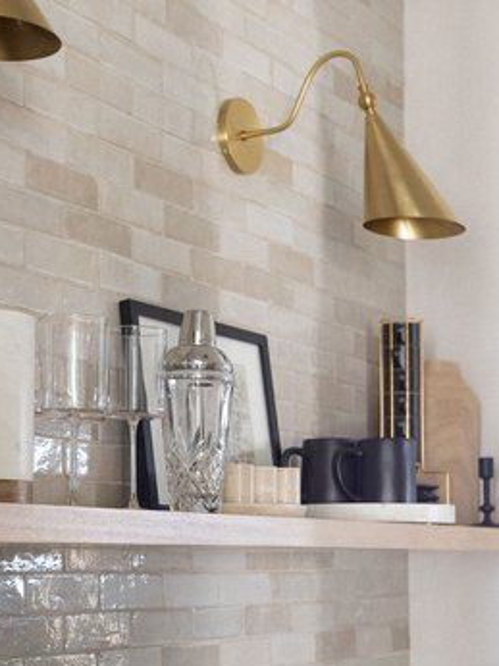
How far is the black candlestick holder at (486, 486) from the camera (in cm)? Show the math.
Edge pixels: (486, 456), (486, 527)
True size: about 14.3 cm
Size in the image = 527 - 456 = 71 px
Focal length: about 1400 px
Distance from the camera = focal length * true size / size in the image = 1400 * 14.3 / 71 = 282.0 cm
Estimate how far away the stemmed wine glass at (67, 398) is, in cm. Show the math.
Edge pixels: (75, 314), (69, 504)
True size: about 24.0 cm
Size in the image = sqrt((75 - 69)^2 + (504 - 314)^2) = 190 px
Distance from the camera = focal length * true size / size in the image = 1400 * 24.0 / 190 = 176.8 cm
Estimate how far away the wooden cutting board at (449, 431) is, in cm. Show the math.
Edge pixels: (458, 365), (458, 522)
True size: about 31.7 cm
Size in the image = 522 - 365 = 157 px
Distance from the camera = focal length * true size / size in the image = 1400 * 31.7 / 157 = 282.7 cm
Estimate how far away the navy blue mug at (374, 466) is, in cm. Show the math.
Edge pixels: (333, 470), (417, 470)
True size: about 14.2 cm
Size in the image = 417 - 333 = 84 px
Distance from the camera = focal length * true size / size in the image = 1400 * 14.2 / 84 = 236.7 cm
